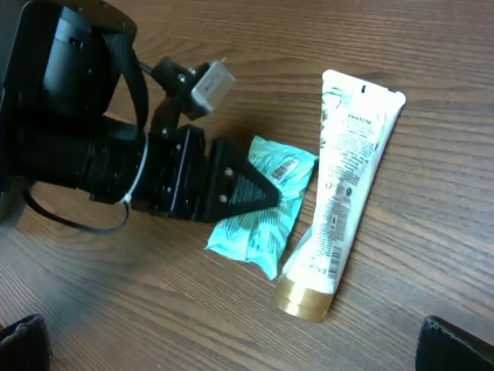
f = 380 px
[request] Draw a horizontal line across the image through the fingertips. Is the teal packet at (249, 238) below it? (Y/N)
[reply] N
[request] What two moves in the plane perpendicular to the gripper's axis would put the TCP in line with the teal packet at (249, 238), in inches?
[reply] 0.6 inches right; 4.3 inches down
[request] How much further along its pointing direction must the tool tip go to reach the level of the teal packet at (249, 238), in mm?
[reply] 233 millimeters
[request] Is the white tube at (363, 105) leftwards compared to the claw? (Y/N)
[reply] N
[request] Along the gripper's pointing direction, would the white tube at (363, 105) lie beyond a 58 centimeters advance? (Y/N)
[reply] N
